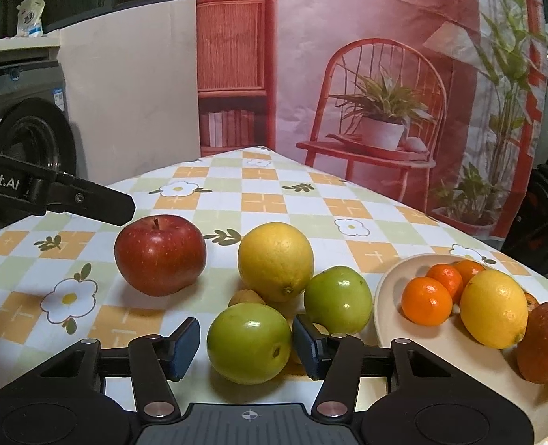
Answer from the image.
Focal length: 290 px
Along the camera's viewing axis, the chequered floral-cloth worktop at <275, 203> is 37 centimeters out.
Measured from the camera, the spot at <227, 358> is 14 centimeters away.
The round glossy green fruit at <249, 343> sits 14 centimeters from the camera.
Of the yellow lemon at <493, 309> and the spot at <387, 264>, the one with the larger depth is the spot at <387, 264>.
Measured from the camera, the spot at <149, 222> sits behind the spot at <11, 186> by 13 centimeters.
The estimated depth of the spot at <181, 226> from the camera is 20 centimeters.
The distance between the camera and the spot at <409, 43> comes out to 67 centimeters.
